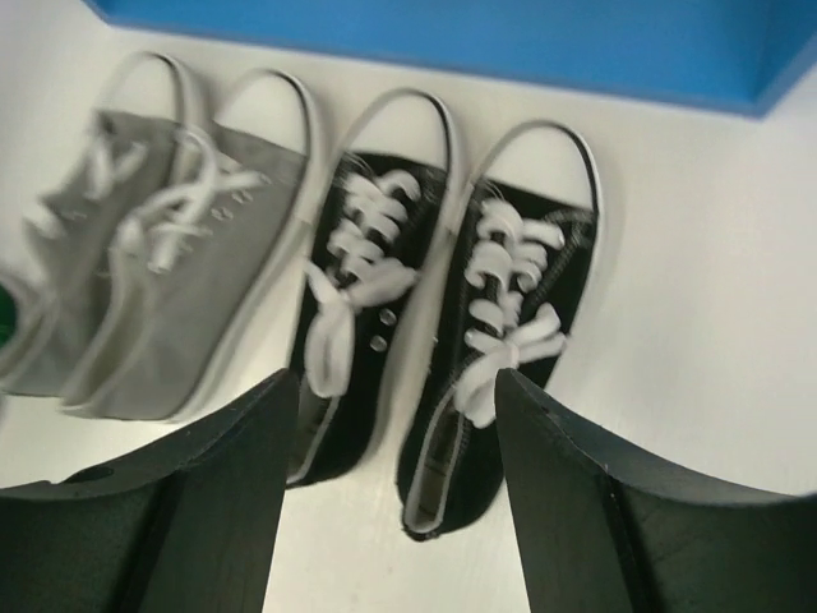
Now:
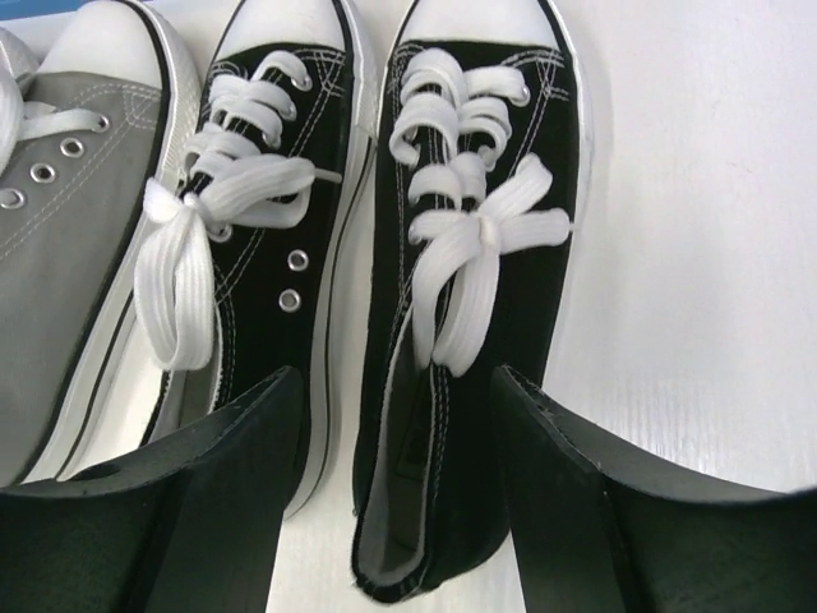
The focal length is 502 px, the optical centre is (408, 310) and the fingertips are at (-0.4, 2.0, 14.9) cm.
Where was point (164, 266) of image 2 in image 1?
[327, 335]
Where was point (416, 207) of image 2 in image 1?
[473, 320]
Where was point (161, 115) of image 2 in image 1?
[301, 175]
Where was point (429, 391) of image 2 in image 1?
[456, 424]
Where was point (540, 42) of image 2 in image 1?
[580, 203]
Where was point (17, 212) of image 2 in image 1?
[205, 241]
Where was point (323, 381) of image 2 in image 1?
[386, 391]
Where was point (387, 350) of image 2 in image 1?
[436, 399]
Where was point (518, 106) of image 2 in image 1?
[554, 249]
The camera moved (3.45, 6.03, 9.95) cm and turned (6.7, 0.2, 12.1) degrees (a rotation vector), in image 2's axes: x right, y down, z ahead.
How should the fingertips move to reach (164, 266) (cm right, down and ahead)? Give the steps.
Same point in image 1: (327, 335)
Lens distortion: small
With the camera's turn undone = (327, 335) rotated by (-6.7, -0.2, -12.1) degrees = (337, 411)
Parallax in x = 337 − 164 = 173 px
Pixels from centre = 337 − 408 = -71 px
Depth = (focal length × move right − pixels from centre × move ahead) ÷ parallax = (502 × 3.45 − (-71) × 9.95) ÷ 173 = (1731.9 − (-706.45)) ÷ 173 = 2438.35 ÷ 173 = 14.1 cm
Right of the camera = (x − centre x) × depth ÷ focal length = (164 − 408) × 14.1 ÷ 502 = -6.9 cm
Down from the camera = (y − centre y) × depth ÷ focal length = (266 − 310) × 14.1 ÷ 502 = -1.2 cm
From the fingertips = (right, down, depth) − fingertips = (-6.9, -1.2, 14.1) − (-0.4, 2.0, 14.9) = (-6.5, -3.2, -0.8) cm
Between the fingers? no
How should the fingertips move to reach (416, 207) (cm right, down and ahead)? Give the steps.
Same point in image 1: (473, 320)
Lens distortion: small
With the camera's turn undone = (473, 320) rotated by (-6.7, -0.2, -12.1) degrees = (479, 365)
Parallax in y = 365 − 207 = 158 px
Pixels from centre = 365 − 310 = 55 px
Depth = (focal length × move down − pixels from centre × move ahead) ÷ parallax = (502 × 6.03 − 55 × 9.95) ÷ 158 = (3027.06 − 547.25) ÷ 158 = 2479.81 ÷ 158 = 15.7 cm
Right of the camera = (x − centre x) × depth ÷ focal length = (416 − 408) × 15.7 ÷ 502 = 0.3 cm
Down from the camera = (y − centre y) × depth ÷ focal length = (207 − 310) × 15.7 ÷ 502 = -3.2 cm
From the fingertips = (right, down, depth) − fingertips = (0.3, -3.2, 15.7) − (-0.4, 2.0, 14.9) = (0.7, -5.2, 0.8) cm
Between the fingers? no
